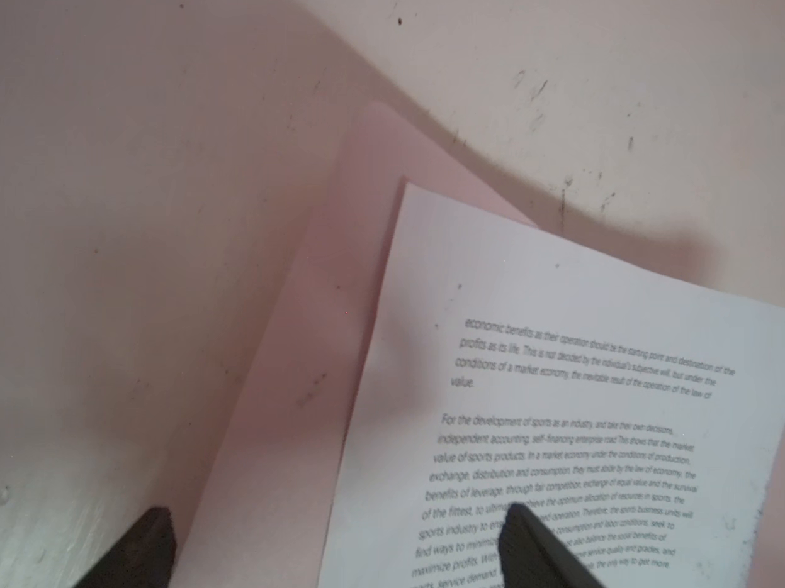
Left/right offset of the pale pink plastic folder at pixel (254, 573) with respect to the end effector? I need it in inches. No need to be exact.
left: 1
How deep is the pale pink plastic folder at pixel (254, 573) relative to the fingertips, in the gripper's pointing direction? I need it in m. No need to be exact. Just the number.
0.02
